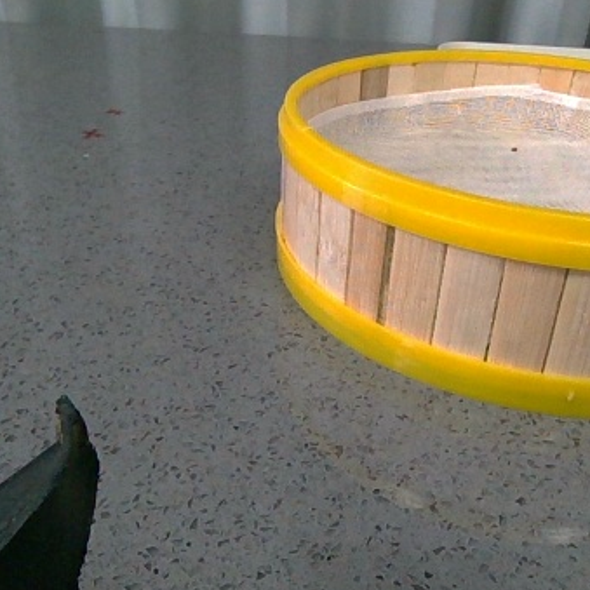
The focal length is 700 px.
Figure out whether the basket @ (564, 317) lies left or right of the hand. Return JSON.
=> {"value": "right"}
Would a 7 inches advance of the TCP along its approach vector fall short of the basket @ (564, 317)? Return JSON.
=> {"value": false}
